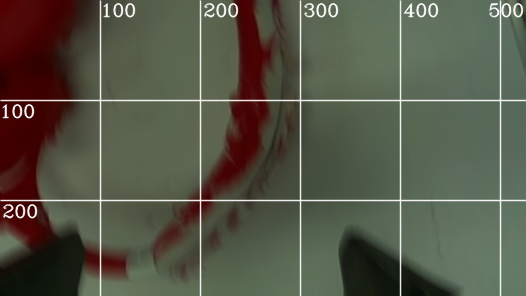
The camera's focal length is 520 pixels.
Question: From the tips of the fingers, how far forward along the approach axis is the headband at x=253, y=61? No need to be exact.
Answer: 9 centimetres

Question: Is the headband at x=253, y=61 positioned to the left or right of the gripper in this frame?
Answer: Right

